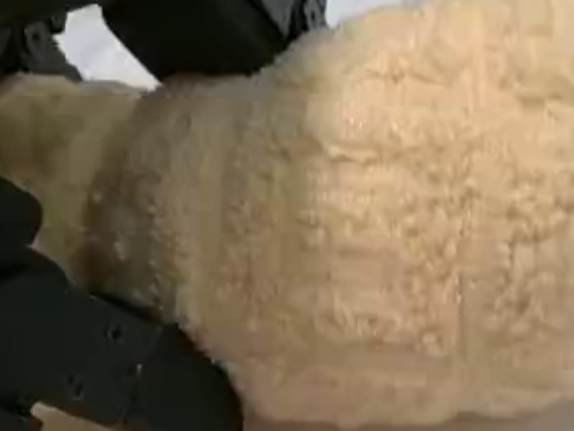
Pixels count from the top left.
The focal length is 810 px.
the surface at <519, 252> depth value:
4.2 inches
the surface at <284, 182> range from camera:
4.4 inches
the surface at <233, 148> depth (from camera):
4.7 inches
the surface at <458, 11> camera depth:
4.7 inches
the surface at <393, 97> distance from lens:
4.4 inches
